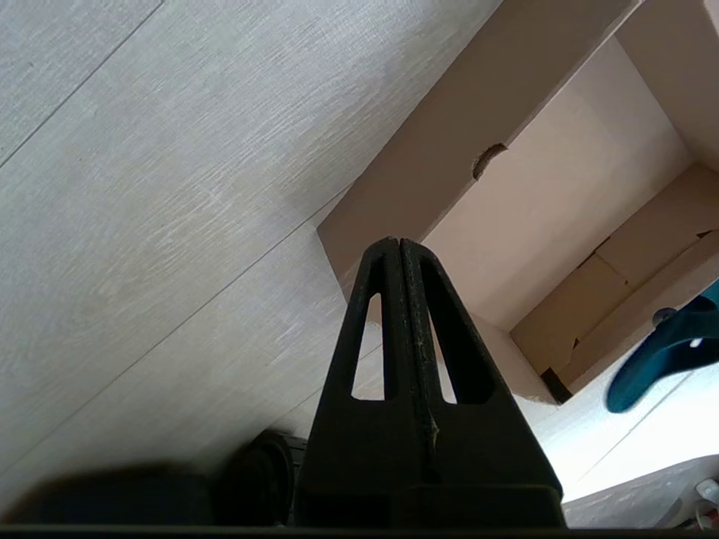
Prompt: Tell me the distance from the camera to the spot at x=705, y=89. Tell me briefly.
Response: Depth: 37.5 centimetres.

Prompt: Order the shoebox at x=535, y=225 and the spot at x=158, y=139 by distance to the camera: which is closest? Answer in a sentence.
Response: It's the spot at x=158, y=139.

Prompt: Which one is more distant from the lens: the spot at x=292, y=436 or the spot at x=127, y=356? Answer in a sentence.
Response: That's the spot at x=292, y=436.

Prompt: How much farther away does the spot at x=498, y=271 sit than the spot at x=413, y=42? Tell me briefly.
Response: Close to 16.4 centimetres.

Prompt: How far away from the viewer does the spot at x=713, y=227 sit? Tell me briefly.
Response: Approximately 47.2 centimetres.

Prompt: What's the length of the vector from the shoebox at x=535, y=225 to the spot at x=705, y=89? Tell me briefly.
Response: Approximately 18.0 centimetres.

